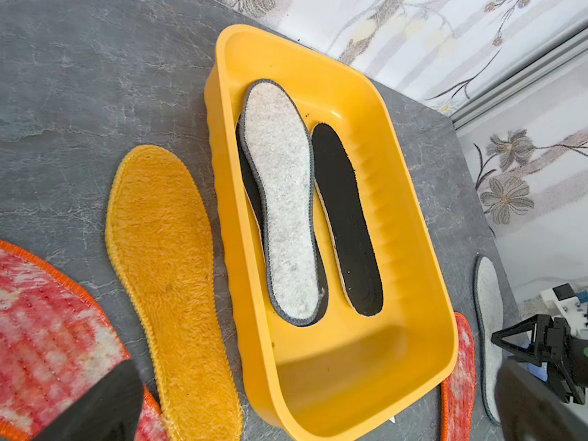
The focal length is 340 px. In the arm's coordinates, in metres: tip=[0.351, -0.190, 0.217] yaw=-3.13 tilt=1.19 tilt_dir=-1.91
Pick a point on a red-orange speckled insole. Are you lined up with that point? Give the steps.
Red-orange speckled insole: at (11, 338)
Spot straight below the gripper: (123, 409)
Gap right in the image ≈ -0.070 m
Gap up in the image ≈ 0.031 m
Image right, in the arm's axes = (cos(yaw), sin(yaw)) = (cos(-3.13), sin(-3.13)) = (-1.000, -0.012)
Image up, in the arm's axes = (-sin(yaw), cos(yaw)) = (0.012, -1.000)
Move = gap right * image right + gap up * image up = -0.070 * (-1.000, -0.012) + 0.031 * (0.012, -1.000) = (0.070, -0.030) m
Target = tip + move = (0.351, -0.190) + (0.070, -0.030) = (0.421, -0.220) m
Length of the move = sqrt(0.070^2 + (-0.030)^2) = 0.076 m
Lined up (within 0.02 m)? 0.076 >= 0.02, so no
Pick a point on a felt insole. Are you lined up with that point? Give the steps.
Felt insole: at (157, 226)
Spot straight below the gripper: (123, 409)
Gap right in the image ≈ -0.010 m, ignoring height (the point only appears right of the landing spot because of the viewpoint)
Gap up in the image ≈ 0.116 m
Image right, in the arm's axes = (cos(yaw), sin(yaw)) = (cos(-3.13), sin(-3.13)) = (-1.000, -0.012)
Image up, in the arm's axes = (-sin(yaw), cos(yaw)) = (0.012, -1.000)
Move = gap right * image right + gap up * image up = -0.010 * (-1.000, -0.012) + 0.116 * (0.012, -1.000) = (0.011, -0.116) m
Target = tip + move = (0.351, -0.190) + (0.011, -0.116) = (0.362, -0.306) m
Length of the move = sqrt(0.011^2 + (-0.116)^2) = 0.117 m
Lined up (within 0.02 m)? 0.117 >= 0.02, so no
